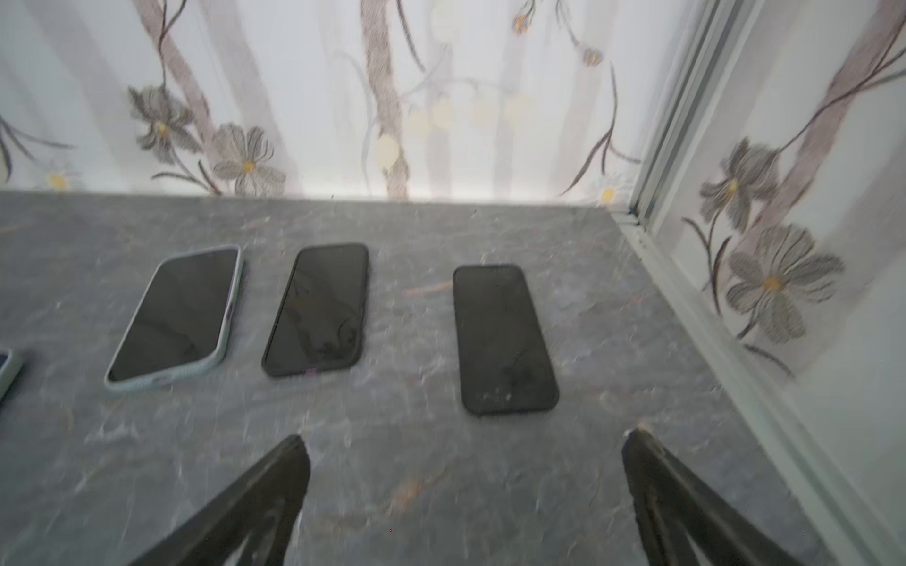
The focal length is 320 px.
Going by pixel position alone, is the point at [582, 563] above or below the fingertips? The point at [582, 563] appears below the fingertips in the image.
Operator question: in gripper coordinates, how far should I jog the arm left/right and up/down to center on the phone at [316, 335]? Shift 12.3 cm to the left and 8.0 cm down.
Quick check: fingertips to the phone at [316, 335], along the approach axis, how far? I'd say 16.0 cm.
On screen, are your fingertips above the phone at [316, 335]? No.
